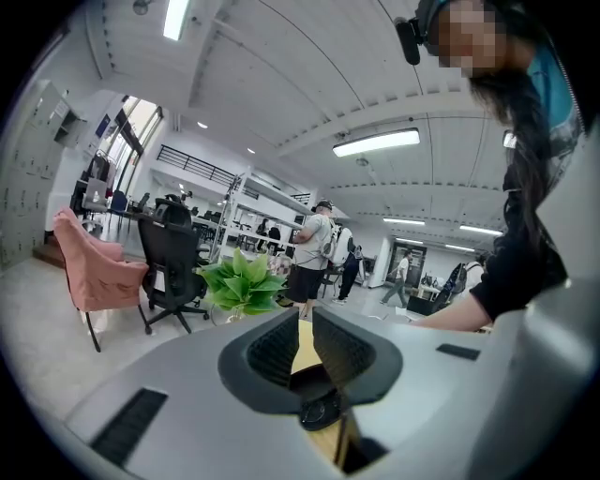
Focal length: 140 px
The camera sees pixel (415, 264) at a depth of 4.57 meters.
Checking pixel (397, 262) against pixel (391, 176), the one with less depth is pixel (391, 176).
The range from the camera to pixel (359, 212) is 4.86 meters.
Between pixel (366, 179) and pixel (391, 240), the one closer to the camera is pixel (366, 179).
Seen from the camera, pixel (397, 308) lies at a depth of 1.25 meters.
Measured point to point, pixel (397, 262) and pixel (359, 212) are 2.49 meters apart.
